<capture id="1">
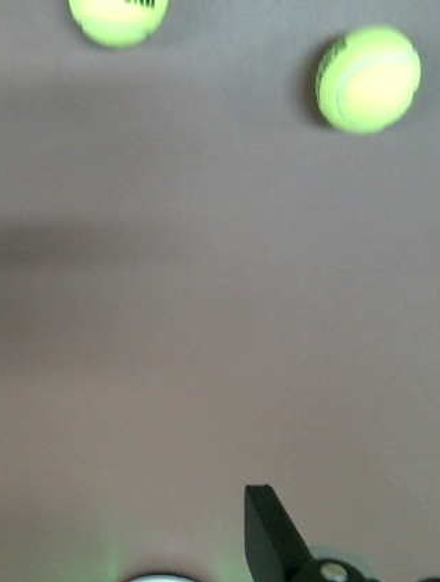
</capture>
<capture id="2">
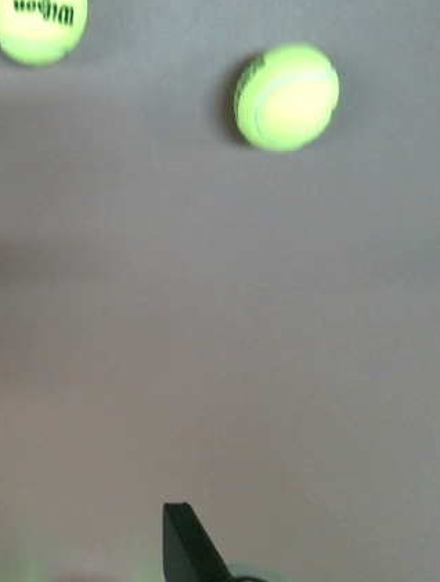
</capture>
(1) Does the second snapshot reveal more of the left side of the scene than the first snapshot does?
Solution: no
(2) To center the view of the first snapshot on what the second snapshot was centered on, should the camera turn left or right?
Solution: right
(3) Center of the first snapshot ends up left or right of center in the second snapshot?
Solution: left
